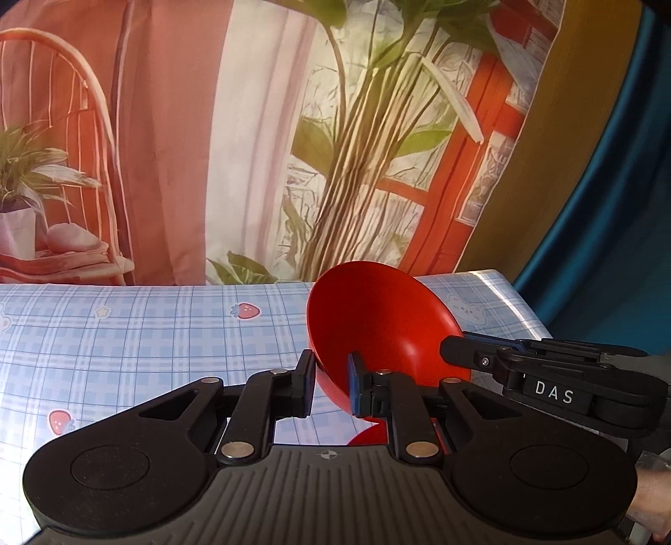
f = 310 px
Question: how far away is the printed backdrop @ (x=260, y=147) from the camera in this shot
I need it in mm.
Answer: The depth of the printed backdrop @ (x=260, y=147) is 331 mm.

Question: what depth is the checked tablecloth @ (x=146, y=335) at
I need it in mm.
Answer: From the viewpoint of this photo, the checked tablecloth @ (x=146, y=335) is 274 mm away.

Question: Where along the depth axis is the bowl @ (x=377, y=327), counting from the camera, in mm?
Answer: The distance between the lens and the bowl @ (x=377, y=327) is 208 mm.

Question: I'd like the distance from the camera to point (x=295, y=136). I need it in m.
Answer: The camera sees point (x=295, y=136) at a depth of 0.330 m.

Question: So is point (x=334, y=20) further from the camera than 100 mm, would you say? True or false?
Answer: true

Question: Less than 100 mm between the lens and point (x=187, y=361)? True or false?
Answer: false

